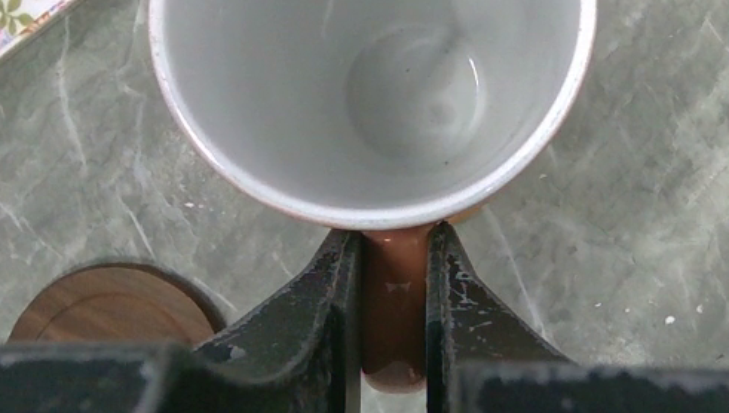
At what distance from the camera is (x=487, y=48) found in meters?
0.172

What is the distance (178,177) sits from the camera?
0.831ft

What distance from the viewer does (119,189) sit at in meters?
0.258

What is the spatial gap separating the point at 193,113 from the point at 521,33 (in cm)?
7.7

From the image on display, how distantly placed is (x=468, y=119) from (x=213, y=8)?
8.2 cm

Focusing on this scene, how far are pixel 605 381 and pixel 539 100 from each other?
3.77 inches

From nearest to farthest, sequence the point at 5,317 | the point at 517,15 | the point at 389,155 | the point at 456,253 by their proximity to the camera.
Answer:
the point at 456,253 < the point at 517,15 < the point at 389,155 < the point at 5,317

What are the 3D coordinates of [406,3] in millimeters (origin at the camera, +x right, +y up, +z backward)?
(12, 57, -176)

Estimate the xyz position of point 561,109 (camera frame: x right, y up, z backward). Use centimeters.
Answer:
(3.4, 1.7, -10.7)

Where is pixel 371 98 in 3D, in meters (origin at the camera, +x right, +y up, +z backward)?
(0.003, 0.032, -0.191)

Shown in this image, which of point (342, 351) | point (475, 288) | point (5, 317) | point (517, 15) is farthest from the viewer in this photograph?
point (5, 317)

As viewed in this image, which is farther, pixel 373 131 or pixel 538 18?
pixel 373 131

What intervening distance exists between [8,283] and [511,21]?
22.2cm

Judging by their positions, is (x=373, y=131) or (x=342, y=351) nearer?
(x=342, y=351)

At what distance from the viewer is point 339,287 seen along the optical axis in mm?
103

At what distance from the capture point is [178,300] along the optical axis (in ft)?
0.814

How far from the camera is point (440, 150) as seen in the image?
184mm

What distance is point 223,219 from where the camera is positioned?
0.251 metres

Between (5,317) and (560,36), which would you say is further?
(5,317)

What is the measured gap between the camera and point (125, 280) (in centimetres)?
25.2

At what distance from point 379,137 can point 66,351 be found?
0.156 metres

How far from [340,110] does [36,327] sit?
15.3 cm

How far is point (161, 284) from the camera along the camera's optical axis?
0.249 m
